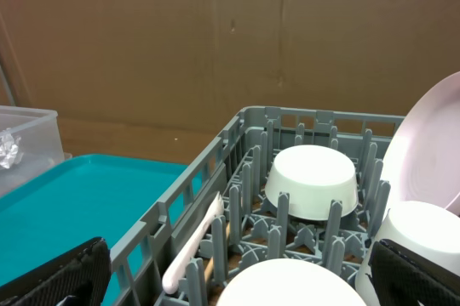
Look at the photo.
**How far laterally do the gripper fingers have to travel to be aligned with the white bowl at (x=313, y=173)? Answer in a sentence.**
The side offset from the fingertips to the white bowl at (x=313, y=173) works out to 8.3 centimetres right.

**The pale-pink plate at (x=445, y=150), left or right of the fingertips, and how much? Answer in a sentence.**
Measured sideways from the fingers, the position of the pale-pink plate is 22.5 centimetres right.

**So how far away from us is the pale-pink plate in this picture? Answer in a sentence.**
The estimated depth of the pale-pink plate from the camera is 30.1 centimetres.

**How much reach is still needed along the approach axis to get level with the grey dish rack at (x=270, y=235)? Answer in a sentence.**
To be level with the grey dish rack, the gripper must still advance 11.1 centimetres.

**How far ahead of the fingertips is the white bowl at (x=313, y=173), measured along the gripper's pointing direction? Answer in a sentence.**
Along the tool axis, the white bowl at (x=313, y=173) sits beyond the tool tip by 20.7 centimetres.

**Would a move to the left bring the gripper in line with the grey dish rack?**
Nope.

